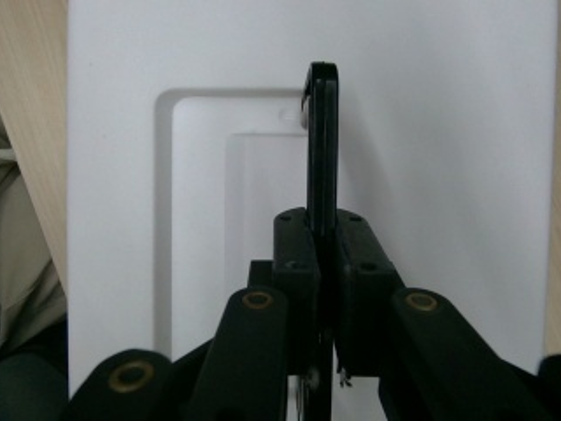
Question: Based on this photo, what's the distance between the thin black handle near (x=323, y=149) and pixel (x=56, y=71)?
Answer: 32.6 cm.

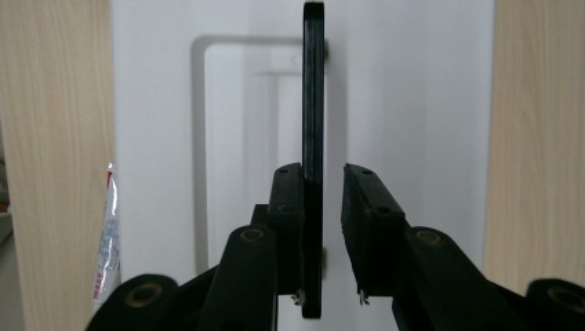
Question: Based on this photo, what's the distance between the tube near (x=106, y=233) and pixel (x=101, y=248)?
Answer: 1.3 cm.

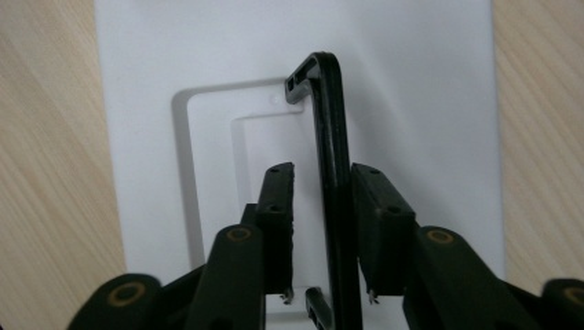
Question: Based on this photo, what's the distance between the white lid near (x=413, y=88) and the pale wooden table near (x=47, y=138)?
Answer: 20.1 cm.

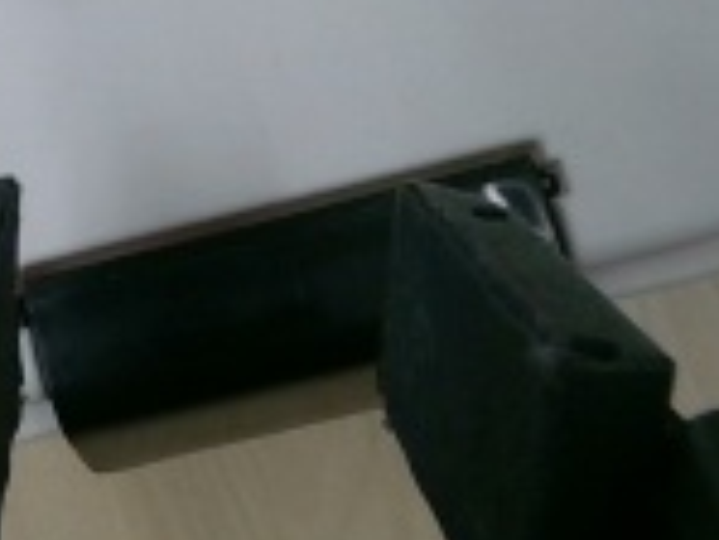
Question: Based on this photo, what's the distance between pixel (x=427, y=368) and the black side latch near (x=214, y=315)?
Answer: 4.7 cm.

